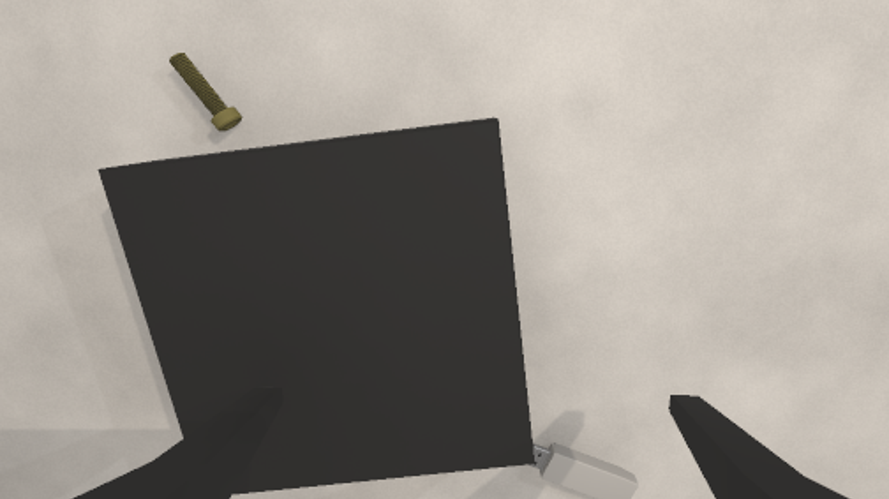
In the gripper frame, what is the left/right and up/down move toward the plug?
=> right 0.038 metres and down 0.047 metres
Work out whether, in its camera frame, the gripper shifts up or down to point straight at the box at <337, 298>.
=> up
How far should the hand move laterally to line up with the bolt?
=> left 0.076 metres
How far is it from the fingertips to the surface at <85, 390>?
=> around 0.139 metres
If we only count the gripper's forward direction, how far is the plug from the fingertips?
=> around 0.026 metres
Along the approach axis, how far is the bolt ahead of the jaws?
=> around 0.023 metres
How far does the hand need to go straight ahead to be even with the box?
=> around 0.006 metres
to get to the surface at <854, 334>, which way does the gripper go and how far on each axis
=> right 0.127 metres, up 0.003 metres and forward 0.033 metres
